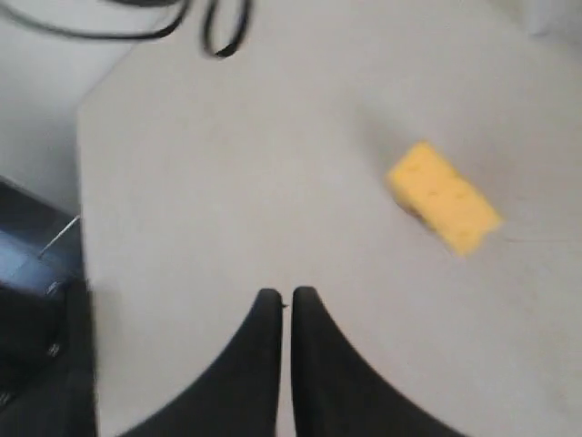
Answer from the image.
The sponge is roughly 4 cm across.
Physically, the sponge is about 7 cm in length.
